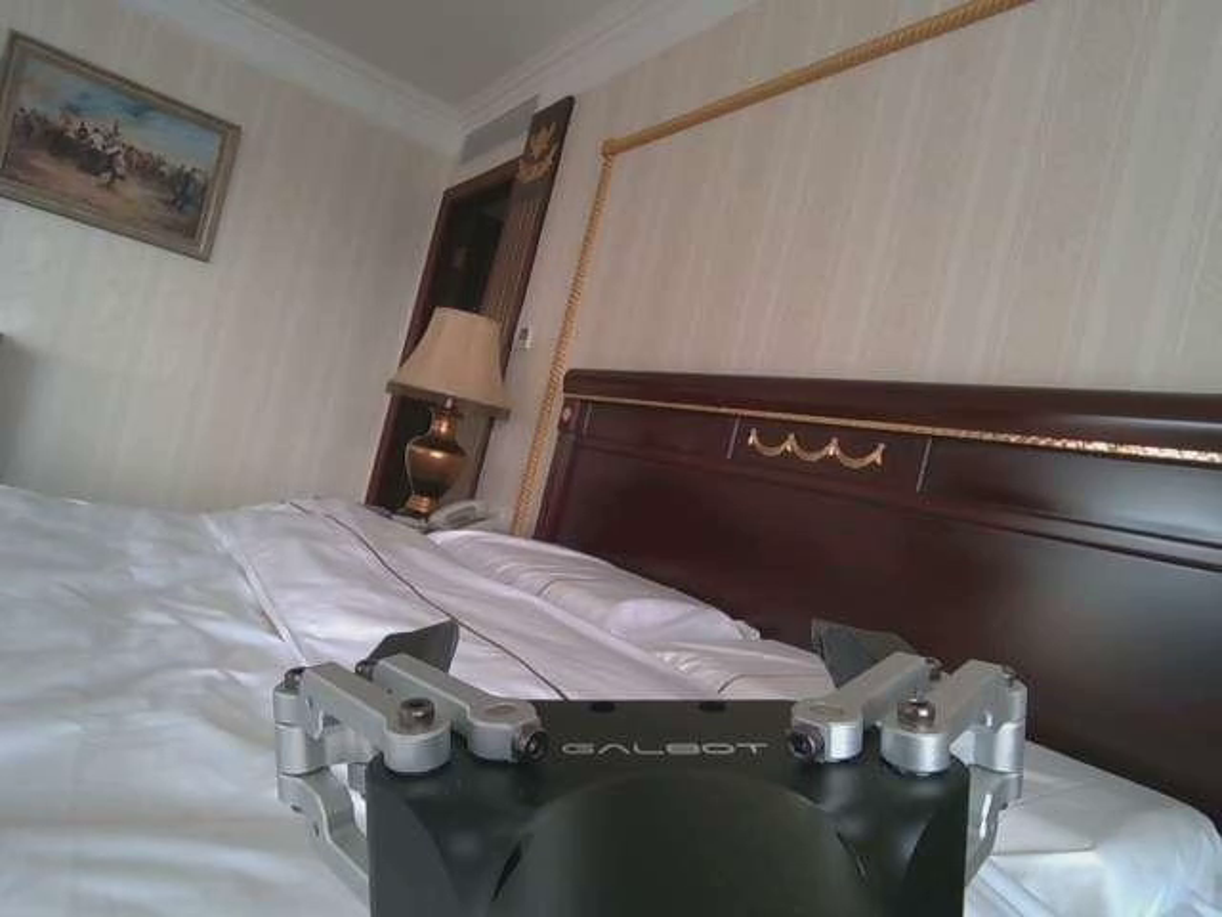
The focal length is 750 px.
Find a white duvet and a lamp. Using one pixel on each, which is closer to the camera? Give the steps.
White duvet: at (155, 625), depth ≈ 83.3 cm
Lamp: at (451, 367), depth ≈ 249.8 cm
Compare the depths: 83.3 < 249.8
Closer: white duvet
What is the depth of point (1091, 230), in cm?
122.2
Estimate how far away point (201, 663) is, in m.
0.755
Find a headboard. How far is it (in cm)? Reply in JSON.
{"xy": [1033, 530], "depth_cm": 116.6}
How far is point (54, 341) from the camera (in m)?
3.011
